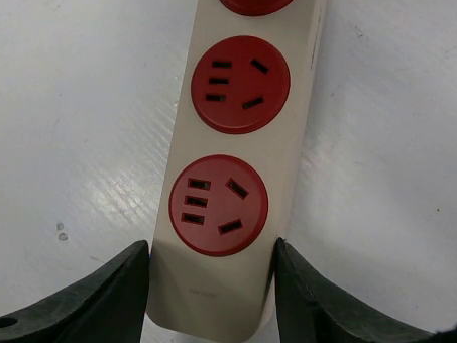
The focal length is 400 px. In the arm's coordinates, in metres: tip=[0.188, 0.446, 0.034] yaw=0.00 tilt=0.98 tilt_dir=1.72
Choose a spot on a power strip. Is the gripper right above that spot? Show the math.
Power strip: pixel (233, 160)
Where the gripper would land: (210, 253)
Error right in the picture ≈ 0.010 m
Error up in the picture ≈ 0.033 m
Picture right, in the arm's axes = (cos(yaw), sin(yaw)) = (cos(0.00), sin(0.00)) = (1.000, 0.000)
Picture up, in the arm's axes = (-sin(yaw), cos(yaw)) = (0.000, 1.000)
Move = error right × picture right + error up × picture up = 0.010 × (1.000, 0.000) + 0.033 × (0.000, 1.000) = (0.010, 0.033) m
New position = tip + move = (0.188, 0.446) + (0.010, 0.033) = (0.198, 0.479) m
Length of the move = √(0.010² + 0.033²) = 0.034 m
Lined up (within 0.02 m)? 0.034 ≥ 0.02, so no
